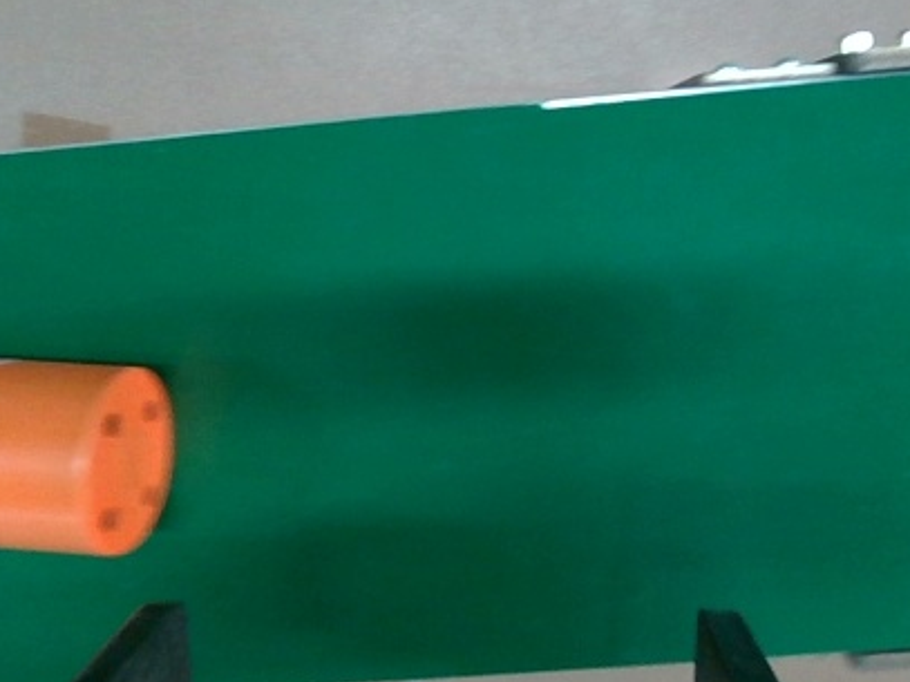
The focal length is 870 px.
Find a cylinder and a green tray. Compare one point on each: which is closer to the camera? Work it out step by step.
Cylinder: pixel (41, 457), depth ≈ 18.9 cm
Green tray: pixel (537, 381), depth ≈ 21.7 cm
Depths: 18.9 < 21.7
Closer to the camera: cylinder
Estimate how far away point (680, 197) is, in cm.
20.8
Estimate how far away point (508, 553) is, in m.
0.226
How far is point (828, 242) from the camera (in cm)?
20.9
